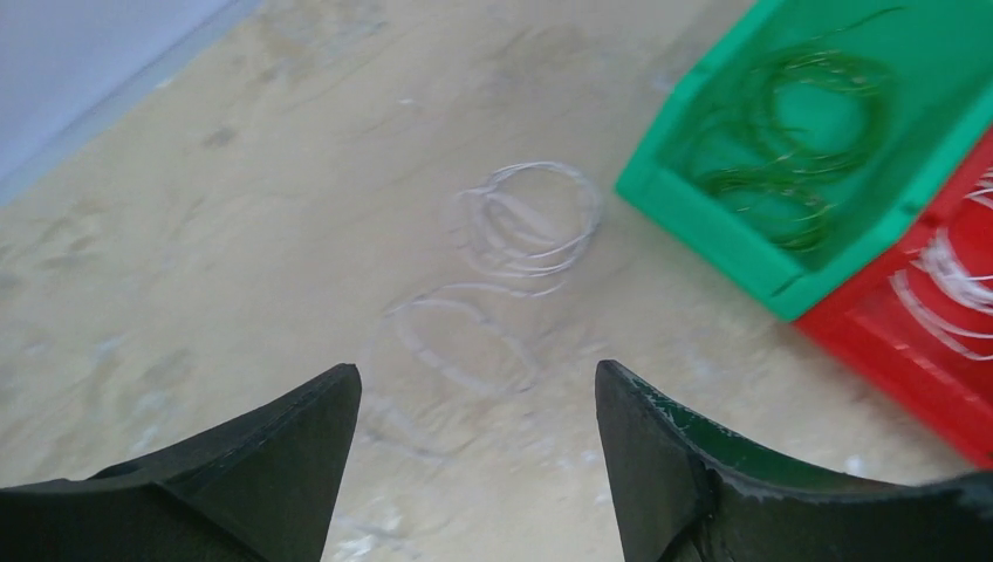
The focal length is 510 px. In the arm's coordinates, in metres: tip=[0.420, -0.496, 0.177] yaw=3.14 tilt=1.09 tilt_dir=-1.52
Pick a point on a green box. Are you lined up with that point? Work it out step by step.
Green box: pixel (929, 40)
Where the gripper would land, going straight down: (515, 395)
Gap right in the picture ≈ 0.232 m
Gap up in the picture ≈ 0.186 m
Picture right, in the arm's axes = (cos(yaw), sin(yaw)) = (cos(3.14), sin(3.14)) = (-1.000, 0.002)
Picture up, in the arm's axes = (-sin(yaw), cos(yaw)) = (-0.002, -1.000)
Move = gap right * picture right + gap up * picture up = 0.232 * (-1.000, 0.002) + 0.186 * (-0.002, -1.000) = (-0.232, -0.186) m
Goal = tip + move = (0.420, -0.496) + (-0.232, -0.186) = (0.188, -0.682) m
Length of the move = sqrt((-0.232)^2 + (-0.186)^2) = 0.297 m
Lined up (within 0.02 m)? 0.297 >= 0.02, so no
